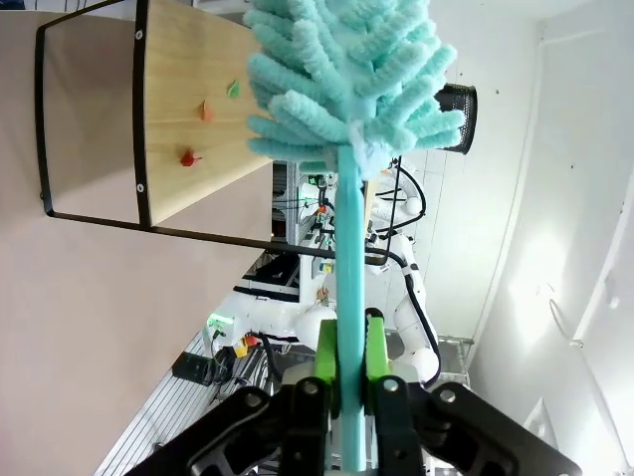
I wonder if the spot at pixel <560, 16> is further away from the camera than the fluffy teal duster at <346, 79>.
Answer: yes
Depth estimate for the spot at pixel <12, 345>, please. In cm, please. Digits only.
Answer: 27.7
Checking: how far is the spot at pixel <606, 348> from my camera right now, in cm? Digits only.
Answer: 159.0
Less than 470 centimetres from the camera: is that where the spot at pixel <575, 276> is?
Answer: yes
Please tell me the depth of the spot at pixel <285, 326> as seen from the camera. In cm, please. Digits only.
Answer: 104.3
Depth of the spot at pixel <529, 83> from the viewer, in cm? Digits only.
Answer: 287.8
